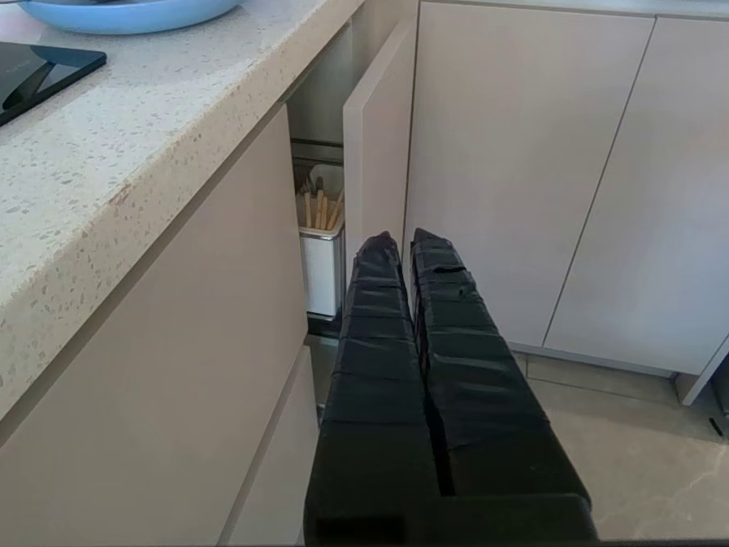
From the viewpoint of this photo, the white utensil cup at pixel (322, 267) is 66.0 centimetres away.
Of the surface at (5, 51) and the surface at (292, 210), the one with the larger depth is the surface at (292, 210).
In the real scene, the surface at (39, 326) and the white utensil cup at pixel (322, 267) are separated by 46.0 centimetres, point to point.
